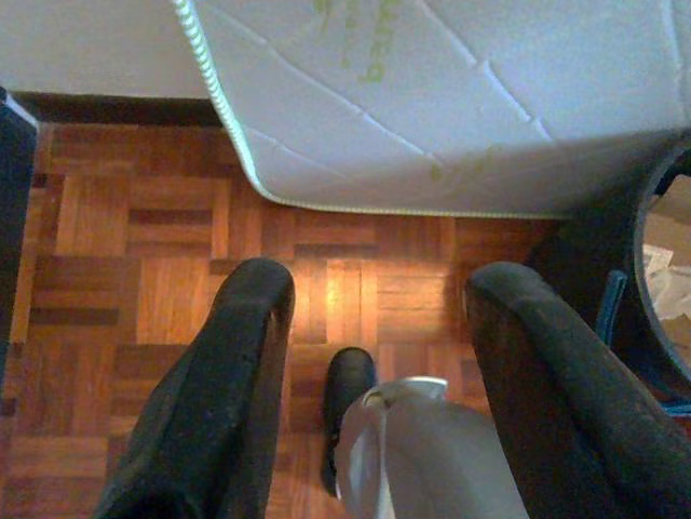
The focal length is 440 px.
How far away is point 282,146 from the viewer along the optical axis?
0.430m

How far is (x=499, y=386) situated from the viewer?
0.090 m

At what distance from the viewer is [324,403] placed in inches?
24.47

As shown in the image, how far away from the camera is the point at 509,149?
0.432m

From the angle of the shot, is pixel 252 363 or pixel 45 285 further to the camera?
pixel 45 285

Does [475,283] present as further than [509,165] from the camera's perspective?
No

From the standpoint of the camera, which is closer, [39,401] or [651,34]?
[651,34]

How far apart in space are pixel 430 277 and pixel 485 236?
11.0cm

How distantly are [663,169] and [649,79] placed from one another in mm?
133

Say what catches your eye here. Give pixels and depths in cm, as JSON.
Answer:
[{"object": "parquet floor", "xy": [163, 271], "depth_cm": 64.5}]

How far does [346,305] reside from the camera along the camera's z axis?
65.2 cm

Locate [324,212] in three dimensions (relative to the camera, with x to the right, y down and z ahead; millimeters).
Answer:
(-39, -74, 669)

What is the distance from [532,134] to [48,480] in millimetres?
743

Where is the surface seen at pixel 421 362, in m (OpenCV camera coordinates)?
(0.106, 0.150, 0.648)

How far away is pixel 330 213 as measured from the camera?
67.0 centimetres

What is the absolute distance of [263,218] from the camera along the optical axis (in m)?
0.662

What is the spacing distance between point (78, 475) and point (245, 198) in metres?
0.450

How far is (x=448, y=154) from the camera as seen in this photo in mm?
444
